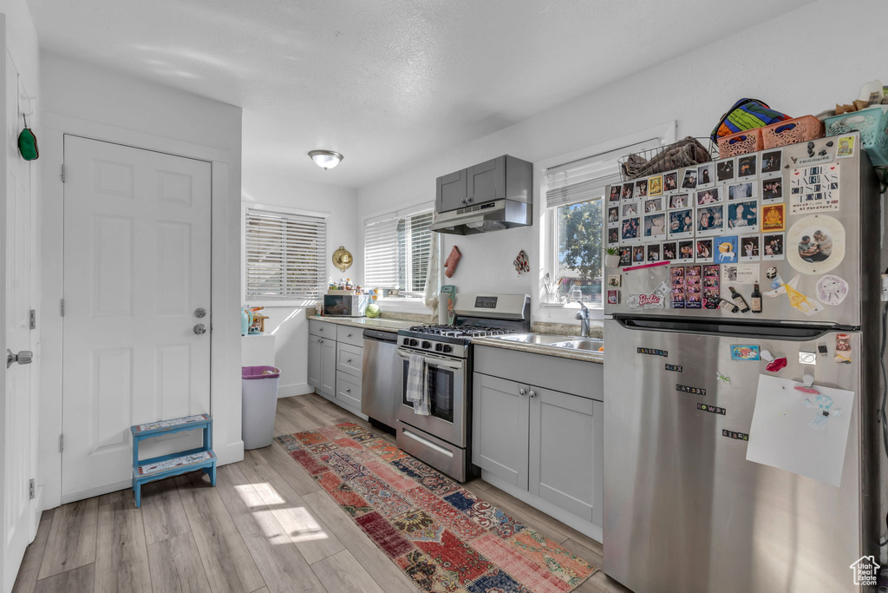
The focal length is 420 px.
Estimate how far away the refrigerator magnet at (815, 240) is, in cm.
127.9
